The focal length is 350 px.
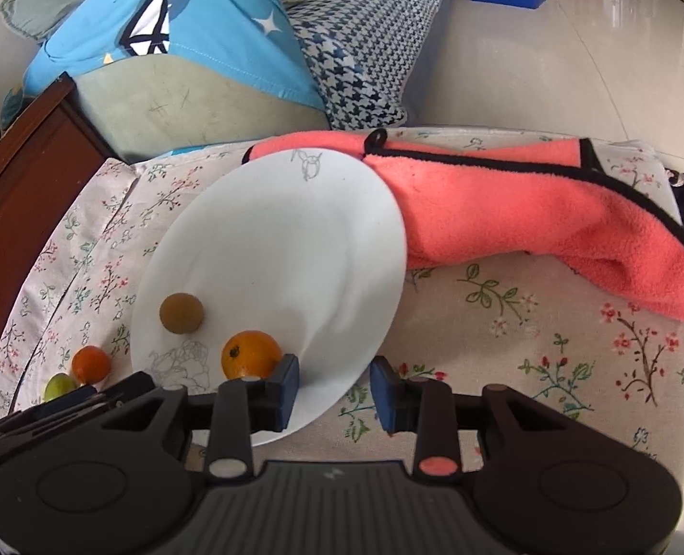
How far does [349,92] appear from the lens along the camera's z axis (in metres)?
0.387

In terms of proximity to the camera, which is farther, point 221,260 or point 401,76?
point 401,76

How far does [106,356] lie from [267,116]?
0.850 feet

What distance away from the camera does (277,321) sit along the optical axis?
19.1 cm

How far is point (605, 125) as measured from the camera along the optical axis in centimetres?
60.8

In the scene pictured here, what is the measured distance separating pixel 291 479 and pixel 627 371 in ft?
0.555

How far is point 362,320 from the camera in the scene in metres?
0.153

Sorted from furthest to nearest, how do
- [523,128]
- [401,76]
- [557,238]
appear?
1. [523,128]
2. [401,76]
3. [557,238]

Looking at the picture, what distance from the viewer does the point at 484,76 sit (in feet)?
2.693

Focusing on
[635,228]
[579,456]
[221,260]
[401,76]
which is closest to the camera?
[579,456]

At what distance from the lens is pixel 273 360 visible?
0.496 feet

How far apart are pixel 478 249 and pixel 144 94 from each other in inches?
14.75

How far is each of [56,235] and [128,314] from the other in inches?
7.73

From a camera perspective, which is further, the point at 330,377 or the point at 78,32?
the point at 78,32

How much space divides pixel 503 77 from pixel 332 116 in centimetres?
73.5

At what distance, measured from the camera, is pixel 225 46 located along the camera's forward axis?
24.9 cm

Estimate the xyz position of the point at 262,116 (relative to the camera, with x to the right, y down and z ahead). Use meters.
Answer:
(-0.077, -0.157, 0.317)

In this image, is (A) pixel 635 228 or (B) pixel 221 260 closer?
(A) pixel 635 228

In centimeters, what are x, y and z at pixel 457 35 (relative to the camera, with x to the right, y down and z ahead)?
(40.7, -84.2, 99.2)

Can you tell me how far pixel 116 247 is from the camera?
32.1 centimetres

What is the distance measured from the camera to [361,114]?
42.3 cm

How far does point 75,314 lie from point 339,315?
0.294 metres

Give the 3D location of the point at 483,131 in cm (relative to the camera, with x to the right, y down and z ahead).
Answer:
(10.9, -11.2, 24.3)
